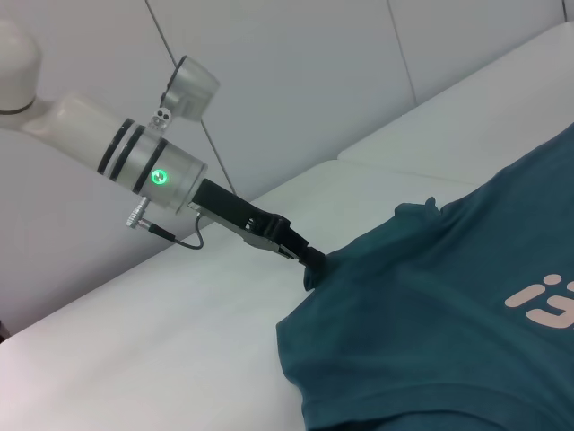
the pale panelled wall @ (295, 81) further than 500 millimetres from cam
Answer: yes
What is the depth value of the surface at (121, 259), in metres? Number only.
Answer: 0.828
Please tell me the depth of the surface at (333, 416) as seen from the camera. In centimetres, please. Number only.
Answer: 38.8
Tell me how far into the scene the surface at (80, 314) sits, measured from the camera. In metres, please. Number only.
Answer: 0.733
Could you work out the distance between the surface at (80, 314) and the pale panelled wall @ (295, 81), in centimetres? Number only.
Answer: 48.0
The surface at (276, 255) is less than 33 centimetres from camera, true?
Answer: no
